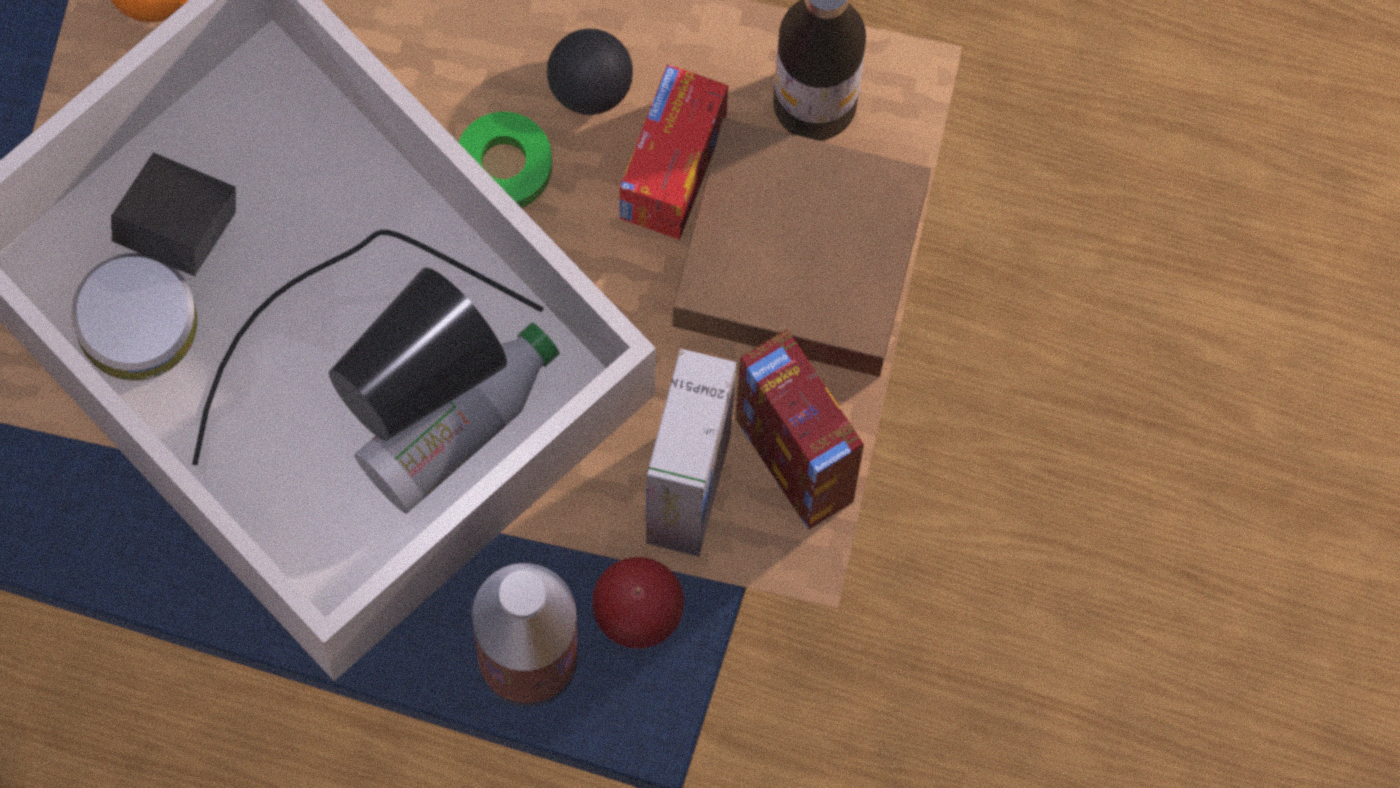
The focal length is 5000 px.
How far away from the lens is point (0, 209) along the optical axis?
3439 millimetres

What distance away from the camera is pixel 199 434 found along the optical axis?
136.57 inches

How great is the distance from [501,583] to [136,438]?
0.285 m

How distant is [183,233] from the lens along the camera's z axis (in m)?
3.449

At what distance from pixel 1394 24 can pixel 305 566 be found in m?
1.342

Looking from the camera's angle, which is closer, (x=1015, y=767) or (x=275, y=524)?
(x=275, y=524)

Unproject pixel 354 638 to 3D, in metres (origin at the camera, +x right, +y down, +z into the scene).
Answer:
(-0.233, 0.165, 3.375)

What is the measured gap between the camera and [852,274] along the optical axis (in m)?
3.463

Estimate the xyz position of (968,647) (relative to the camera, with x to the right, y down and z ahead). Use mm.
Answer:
(226, 214, 4209)

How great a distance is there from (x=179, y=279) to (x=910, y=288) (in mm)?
987

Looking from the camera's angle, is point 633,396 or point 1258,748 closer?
point 633,396

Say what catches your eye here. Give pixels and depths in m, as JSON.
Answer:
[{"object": "bottle", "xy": [456, 426], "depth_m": 3.423}]

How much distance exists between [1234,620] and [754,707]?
41.3cm

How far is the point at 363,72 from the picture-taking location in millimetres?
3431

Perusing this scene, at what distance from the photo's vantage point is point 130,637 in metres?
4.201

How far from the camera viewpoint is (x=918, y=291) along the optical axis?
14.081 ft

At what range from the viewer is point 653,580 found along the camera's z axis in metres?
3.397
